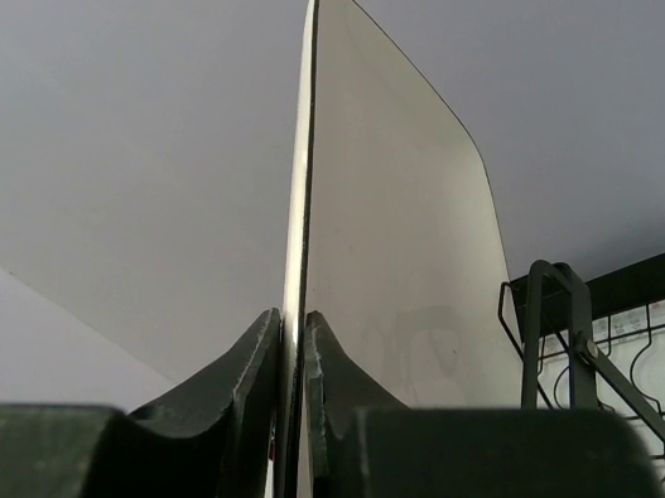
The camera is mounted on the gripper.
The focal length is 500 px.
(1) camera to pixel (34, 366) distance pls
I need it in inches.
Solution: Somewhere near 28 in.
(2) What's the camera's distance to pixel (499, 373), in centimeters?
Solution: It's about 24 cm away.
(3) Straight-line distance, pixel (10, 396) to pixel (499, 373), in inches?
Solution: It comes to 28 in.
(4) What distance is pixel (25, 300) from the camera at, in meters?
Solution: Roughly 0.75 m.
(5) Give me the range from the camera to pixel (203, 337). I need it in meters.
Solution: It's 0.74 m away.
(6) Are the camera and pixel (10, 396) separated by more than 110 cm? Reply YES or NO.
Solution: NO.
